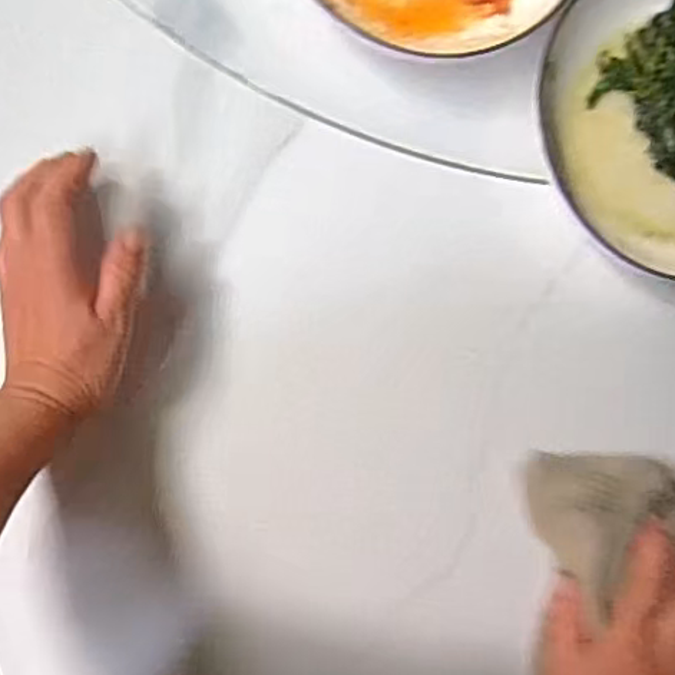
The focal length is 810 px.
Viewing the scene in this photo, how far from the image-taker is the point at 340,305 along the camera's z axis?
0.512 metres

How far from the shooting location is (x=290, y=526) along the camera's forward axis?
48.7 centimetres

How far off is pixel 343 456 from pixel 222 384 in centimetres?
8.7

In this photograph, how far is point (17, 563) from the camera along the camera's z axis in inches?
17.39

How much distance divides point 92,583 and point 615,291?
37.8 cm

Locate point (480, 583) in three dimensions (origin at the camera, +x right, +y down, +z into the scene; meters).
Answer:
(0.087, 0.151, 0.481)

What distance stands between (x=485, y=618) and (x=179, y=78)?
379 mm

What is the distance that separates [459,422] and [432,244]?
0.113m

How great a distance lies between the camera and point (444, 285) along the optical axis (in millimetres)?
515

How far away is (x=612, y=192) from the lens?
537 millimetres

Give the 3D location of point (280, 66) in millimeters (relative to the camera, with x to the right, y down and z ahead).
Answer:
(-36, -163, 513)

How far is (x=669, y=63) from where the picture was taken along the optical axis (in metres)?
0.538

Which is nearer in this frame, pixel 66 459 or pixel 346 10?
pixel 66 459

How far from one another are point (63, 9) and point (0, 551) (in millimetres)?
328

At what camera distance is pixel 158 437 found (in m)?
0.477

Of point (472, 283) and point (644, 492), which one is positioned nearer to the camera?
point (644, 492)

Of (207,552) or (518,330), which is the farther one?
(518,330)

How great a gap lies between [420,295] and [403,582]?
17.9 centimetres

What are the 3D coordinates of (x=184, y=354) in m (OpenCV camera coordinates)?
(-0.093, 0.012, 0.486)

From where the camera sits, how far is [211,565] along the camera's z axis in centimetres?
47.0

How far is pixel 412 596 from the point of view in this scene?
48.2 centimetres
